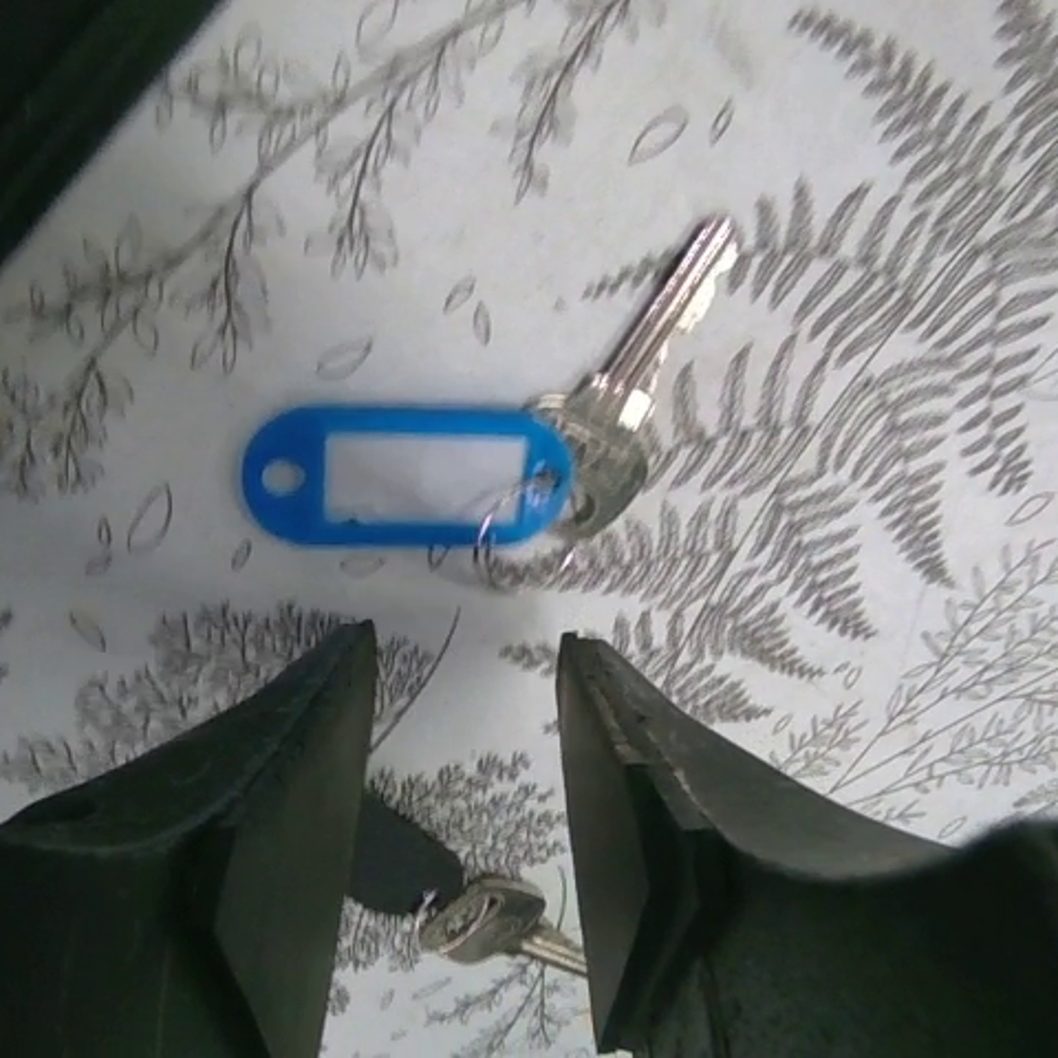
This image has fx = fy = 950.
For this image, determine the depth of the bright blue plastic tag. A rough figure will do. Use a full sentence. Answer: The depth at the bright blue plastic tag is 139 millimetres.
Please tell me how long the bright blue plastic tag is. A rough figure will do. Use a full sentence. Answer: At full length, the bright blue plastic tag measures close to 49 millimetres.
